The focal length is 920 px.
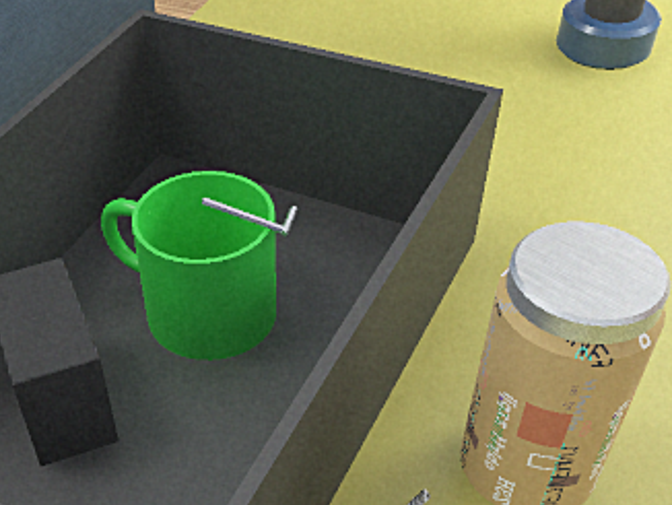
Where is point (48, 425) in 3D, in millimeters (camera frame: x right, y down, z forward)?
(-157, 94, 479)

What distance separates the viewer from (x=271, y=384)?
0.55 metres

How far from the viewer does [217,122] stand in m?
0.68

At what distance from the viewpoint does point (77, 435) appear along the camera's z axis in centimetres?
49.4

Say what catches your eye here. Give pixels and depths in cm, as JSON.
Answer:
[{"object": "mug", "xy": [200, 291], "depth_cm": 52.4}, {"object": "box", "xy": [52, 361], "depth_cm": 46.1}, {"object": "jar", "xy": [561, 365], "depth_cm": 41.0}]

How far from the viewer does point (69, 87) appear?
58.7 cm

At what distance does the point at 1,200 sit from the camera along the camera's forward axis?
552 mm

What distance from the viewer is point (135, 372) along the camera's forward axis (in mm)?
554

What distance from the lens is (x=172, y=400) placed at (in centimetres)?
53.8

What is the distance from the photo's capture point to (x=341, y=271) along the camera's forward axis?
62.9 cm
